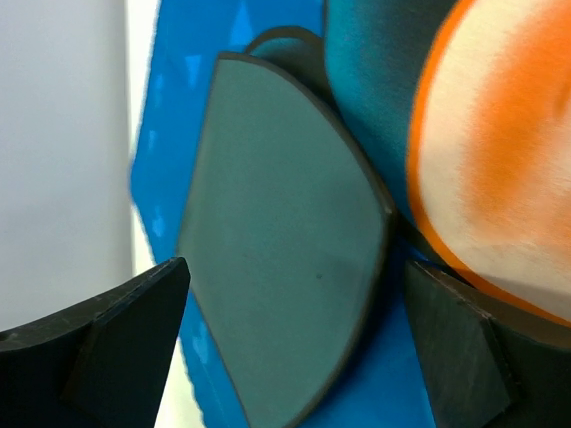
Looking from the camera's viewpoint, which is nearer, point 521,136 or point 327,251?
point 521,136

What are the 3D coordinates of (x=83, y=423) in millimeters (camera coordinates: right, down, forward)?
(-41, 42, 80)

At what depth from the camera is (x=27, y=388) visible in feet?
0.209

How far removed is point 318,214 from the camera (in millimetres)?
177

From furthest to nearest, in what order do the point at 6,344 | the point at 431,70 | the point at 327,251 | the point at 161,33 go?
the point at 161,33
the point at 327,251
the point at 431,70
the point at 6,344

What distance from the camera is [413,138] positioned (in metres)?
0.146

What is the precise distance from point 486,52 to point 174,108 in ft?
1.003

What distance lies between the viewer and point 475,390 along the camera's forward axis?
8.8 centimetres

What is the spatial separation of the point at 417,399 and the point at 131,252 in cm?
51.9

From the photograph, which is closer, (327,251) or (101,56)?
(327,251)

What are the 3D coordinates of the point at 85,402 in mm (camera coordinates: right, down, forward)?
(-41, 38, 81)

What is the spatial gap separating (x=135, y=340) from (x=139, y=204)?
0.416 m

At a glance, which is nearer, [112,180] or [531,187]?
[531,187]

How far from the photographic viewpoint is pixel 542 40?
10.8 cm

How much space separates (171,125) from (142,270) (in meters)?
0.221

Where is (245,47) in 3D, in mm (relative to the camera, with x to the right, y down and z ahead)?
(-26, -107, 252)

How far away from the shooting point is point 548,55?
0.107 metres

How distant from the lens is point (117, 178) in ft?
1.882

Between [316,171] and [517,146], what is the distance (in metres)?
0.082

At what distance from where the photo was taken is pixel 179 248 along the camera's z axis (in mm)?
324

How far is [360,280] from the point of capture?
5.98 inches

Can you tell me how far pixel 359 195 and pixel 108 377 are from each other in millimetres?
101

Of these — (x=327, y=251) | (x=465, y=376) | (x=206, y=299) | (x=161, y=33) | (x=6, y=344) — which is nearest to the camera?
(x=6, y=344)
